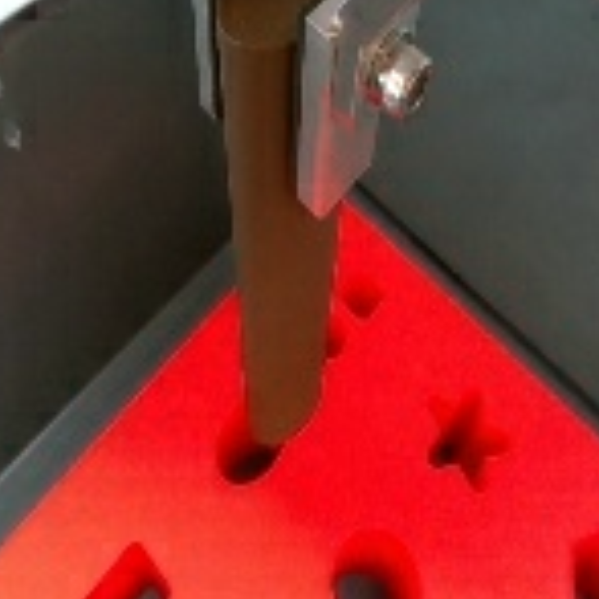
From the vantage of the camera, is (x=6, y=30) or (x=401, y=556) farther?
(x=401, y=556)

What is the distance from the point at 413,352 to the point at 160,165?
0.486 feet

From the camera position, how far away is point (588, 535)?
0.28 meters

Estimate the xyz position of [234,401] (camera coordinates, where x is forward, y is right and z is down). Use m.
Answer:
(0.292, -0.030, 0.035)

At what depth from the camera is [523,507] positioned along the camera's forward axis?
0.916 feet

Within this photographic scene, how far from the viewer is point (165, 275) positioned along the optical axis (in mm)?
358

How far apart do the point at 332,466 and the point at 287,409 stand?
6.2 cm

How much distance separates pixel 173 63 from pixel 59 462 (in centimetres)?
16.4

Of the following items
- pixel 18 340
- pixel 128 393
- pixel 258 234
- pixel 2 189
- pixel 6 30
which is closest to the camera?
pixel 258 234

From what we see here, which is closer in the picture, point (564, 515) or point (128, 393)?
point (564, 515)

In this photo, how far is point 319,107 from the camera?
0.12 meters

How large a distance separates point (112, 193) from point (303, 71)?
0.21m

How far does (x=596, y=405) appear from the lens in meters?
0.35

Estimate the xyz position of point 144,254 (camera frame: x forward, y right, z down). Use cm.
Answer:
(34.2, -8.5, -1.9)

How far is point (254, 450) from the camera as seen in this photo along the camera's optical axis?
1.016 feet

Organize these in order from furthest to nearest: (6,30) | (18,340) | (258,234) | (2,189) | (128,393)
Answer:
1. (128,393)
2. (18,340)
3. (2,189)
4. (6,30)
5. (258,234)

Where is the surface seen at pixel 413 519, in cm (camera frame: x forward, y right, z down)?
(27.4, 4.7, 6.9)

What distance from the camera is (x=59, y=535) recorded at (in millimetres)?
259

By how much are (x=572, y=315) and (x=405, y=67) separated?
10.89 inches

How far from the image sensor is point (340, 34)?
0.11 meters

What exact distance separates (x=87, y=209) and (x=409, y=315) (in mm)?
163

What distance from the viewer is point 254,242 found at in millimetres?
164
